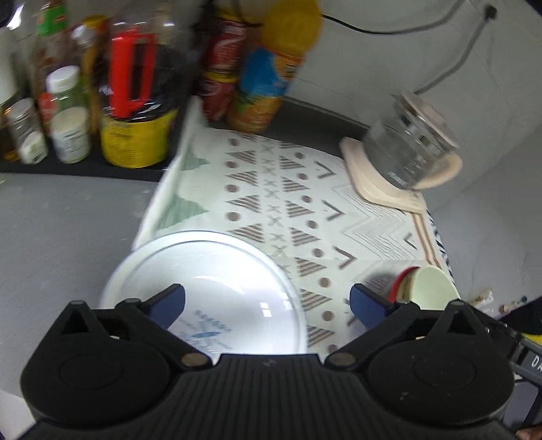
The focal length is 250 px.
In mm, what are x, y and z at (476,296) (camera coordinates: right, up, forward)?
(718, -248, 621)

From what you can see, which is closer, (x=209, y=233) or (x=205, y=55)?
(x=209, y=233)

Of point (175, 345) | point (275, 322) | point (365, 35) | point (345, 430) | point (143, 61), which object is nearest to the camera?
point (345, 430)

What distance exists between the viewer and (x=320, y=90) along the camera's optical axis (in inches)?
17.43

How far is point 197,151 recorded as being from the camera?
0.351 m

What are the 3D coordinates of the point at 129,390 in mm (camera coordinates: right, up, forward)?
(-33, -39, 43)

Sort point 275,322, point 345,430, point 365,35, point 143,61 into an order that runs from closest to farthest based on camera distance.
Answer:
point 345,430 < point 143,61 < point 275,322 < point 365,35

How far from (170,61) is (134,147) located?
0.105 meters

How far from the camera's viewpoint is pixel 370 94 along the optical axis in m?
0.452

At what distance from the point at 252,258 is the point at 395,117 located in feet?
1.109

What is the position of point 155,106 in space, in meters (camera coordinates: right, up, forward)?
(-0.119, 0.125, 0.226)

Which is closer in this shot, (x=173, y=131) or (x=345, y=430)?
(x=345, y=430)

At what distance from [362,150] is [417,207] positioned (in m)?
0.182

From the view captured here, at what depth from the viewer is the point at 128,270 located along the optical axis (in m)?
0.216

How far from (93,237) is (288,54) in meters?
0.343

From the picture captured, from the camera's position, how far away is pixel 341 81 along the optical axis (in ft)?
1.386

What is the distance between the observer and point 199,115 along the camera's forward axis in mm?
323

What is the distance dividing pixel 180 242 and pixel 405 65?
0.518 meters

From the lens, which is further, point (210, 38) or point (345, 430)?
point (210, 38)

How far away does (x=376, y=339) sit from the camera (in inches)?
2.72

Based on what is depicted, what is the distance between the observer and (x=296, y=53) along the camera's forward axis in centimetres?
28.9

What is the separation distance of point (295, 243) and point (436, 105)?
50.8cm

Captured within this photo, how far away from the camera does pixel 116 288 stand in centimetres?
20.3
